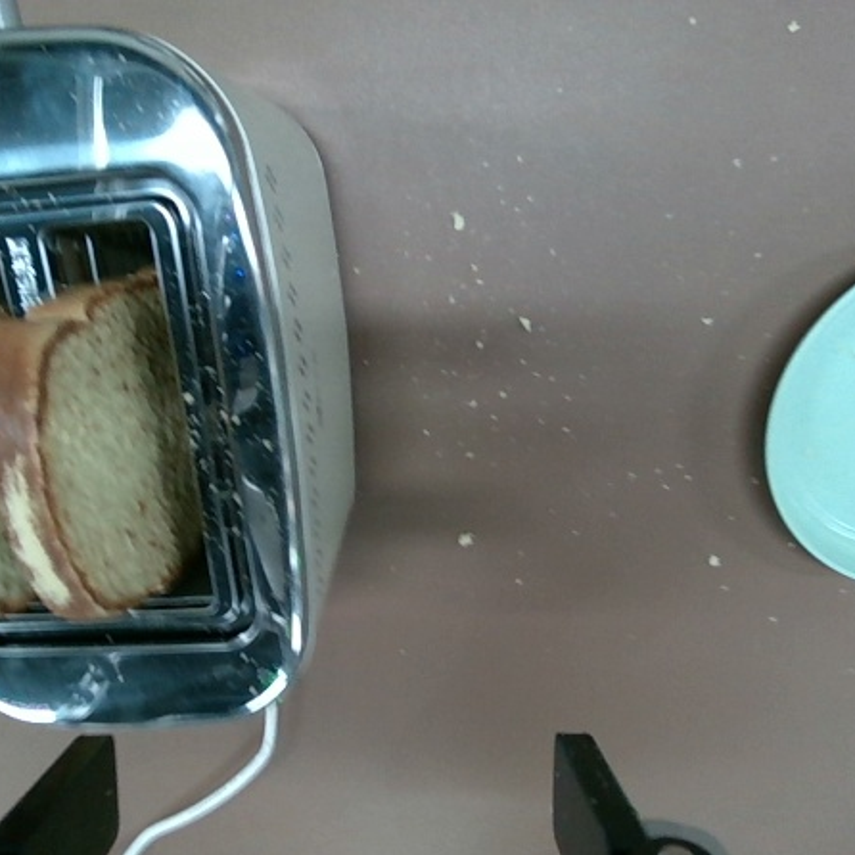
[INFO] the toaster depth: 0.223 meters
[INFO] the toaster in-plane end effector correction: left by 0.103 meters, up by 0.148 meters
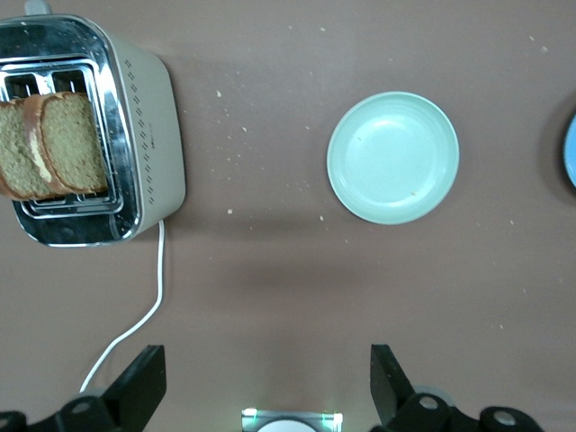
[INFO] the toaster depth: 0.357 meters
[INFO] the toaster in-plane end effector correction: left by 0.236 meters, up by 0.216 meters
